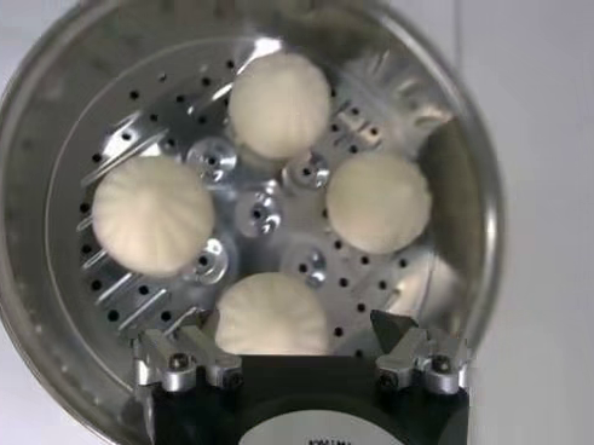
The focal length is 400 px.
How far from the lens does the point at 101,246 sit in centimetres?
26.2

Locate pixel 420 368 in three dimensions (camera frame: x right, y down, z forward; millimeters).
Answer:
(48, 57, 157)

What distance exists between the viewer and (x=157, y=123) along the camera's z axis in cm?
29.0

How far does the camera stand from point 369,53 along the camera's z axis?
302mm

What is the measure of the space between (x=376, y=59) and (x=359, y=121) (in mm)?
49

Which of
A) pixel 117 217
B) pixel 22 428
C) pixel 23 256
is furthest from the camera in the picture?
pixel 22 428

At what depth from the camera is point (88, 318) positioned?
0.811 ft

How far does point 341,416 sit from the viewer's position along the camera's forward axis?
0.423 ft

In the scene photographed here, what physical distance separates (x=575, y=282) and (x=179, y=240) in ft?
1.73

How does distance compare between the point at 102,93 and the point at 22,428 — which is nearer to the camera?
the point at 102,93

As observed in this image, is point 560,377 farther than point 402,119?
Yes

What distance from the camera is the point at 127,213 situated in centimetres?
23.2

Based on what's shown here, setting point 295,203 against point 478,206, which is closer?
point 478,206

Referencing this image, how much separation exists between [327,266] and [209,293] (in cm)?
8.9

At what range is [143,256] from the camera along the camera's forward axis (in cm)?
23.8

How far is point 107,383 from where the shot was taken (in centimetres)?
22.3

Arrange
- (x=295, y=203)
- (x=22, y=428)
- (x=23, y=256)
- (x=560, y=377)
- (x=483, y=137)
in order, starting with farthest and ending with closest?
(x=560, y=377)
(x=22, y=428)
(x=295, y=203)
(x=483, y=137)
(x=23, y=256)

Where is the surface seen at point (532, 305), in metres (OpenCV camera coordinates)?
(0.295, 0.104, 0.508)

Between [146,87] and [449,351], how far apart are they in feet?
0.87

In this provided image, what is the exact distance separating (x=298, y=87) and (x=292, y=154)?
4.9cm

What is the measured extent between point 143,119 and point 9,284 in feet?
0.50

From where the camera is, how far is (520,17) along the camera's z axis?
0.56 m

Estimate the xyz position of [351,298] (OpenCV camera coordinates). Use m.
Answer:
(0.040, 0.057, 0.300)
